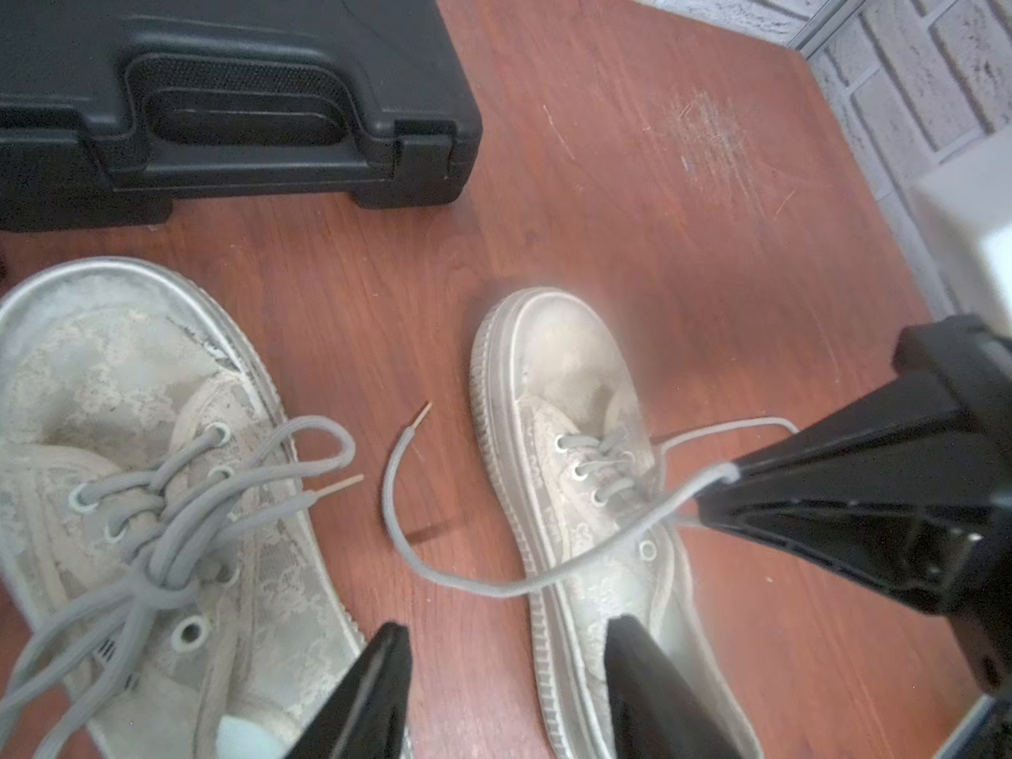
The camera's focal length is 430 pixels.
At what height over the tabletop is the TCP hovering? 0.136 metres.
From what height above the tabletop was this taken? 0.234 metres.
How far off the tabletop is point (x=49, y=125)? 0.058 metres.
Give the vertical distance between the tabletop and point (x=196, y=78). 0.053 metres.
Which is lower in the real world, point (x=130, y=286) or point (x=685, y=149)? Point (x=685, y=149).
